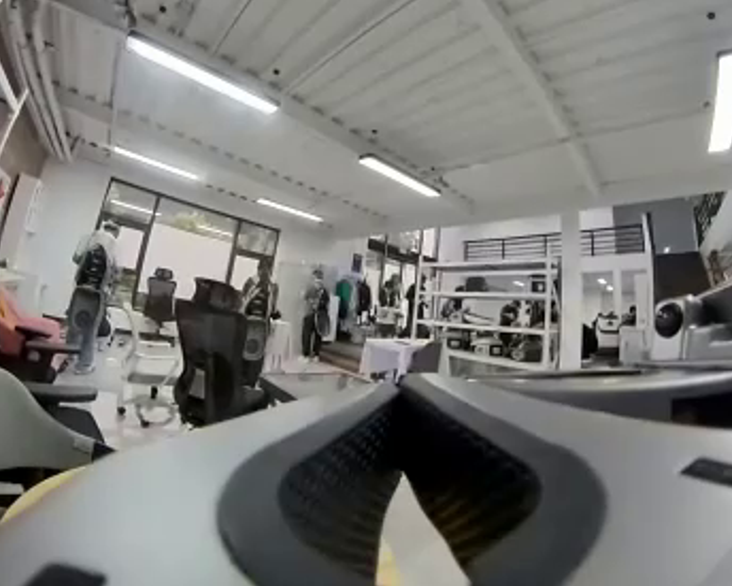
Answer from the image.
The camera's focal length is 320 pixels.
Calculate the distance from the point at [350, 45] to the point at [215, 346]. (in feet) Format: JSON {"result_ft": 6.7}
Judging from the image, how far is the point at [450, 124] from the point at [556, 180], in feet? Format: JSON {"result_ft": 5.6}
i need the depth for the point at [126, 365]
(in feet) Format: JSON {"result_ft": 6.4}
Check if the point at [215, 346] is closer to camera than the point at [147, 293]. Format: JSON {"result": true}
